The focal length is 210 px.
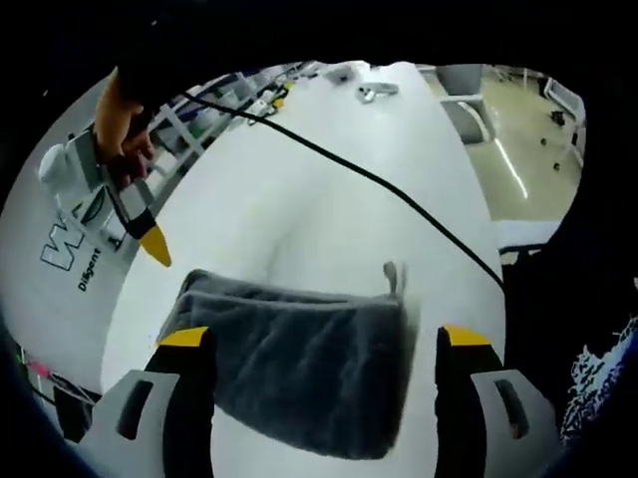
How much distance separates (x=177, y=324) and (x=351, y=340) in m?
0.260

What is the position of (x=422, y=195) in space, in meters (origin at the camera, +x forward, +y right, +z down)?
(0.257, 0.134, -0.058)

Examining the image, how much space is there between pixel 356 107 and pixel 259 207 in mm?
399

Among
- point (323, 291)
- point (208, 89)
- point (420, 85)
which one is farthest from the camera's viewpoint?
point (208, 89)

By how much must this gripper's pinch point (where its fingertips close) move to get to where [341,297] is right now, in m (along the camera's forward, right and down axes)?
(0.099, 0.024, 0.013)

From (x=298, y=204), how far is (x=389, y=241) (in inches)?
6.82

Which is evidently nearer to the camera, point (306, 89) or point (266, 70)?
point (306, 89)

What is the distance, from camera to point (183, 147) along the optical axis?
237.3 cm

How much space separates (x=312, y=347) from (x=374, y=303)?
7.0 centimetres

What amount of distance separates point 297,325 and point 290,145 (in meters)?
0.462

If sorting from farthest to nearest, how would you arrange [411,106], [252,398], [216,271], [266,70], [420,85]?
[266,70] → [420,85] → [411,106] → [216,271] → [252,398]

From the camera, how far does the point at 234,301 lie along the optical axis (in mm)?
248

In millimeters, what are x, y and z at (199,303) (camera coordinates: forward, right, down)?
(268, -183, 97)

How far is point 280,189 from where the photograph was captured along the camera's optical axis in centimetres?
40.4

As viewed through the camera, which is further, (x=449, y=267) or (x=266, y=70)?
(x=266, y=70)

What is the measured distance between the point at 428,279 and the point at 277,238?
0.735ft

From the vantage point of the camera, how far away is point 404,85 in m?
0.507

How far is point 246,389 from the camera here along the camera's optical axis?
17.2 cm

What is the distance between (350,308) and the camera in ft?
0.609

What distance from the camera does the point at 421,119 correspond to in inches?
14.22

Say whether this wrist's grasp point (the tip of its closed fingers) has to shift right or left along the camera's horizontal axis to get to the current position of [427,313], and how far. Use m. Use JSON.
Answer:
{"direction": "right", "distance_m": 0.104}

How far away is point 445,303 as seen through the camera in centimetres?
17.4

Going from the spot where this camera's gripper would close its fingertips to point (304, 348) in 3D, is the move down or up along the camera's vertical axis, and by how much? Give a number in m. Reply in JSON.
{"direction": "down", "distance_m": 0.054}

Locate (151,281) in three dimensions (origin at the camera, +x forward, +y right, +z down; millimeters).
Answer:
(475, -518, 129)

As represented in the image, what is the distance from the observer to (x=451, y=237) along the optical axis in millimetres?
207

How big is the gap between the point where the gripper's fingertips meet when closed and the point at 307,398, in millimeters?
97

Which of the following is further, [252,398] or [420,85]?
[420,85]
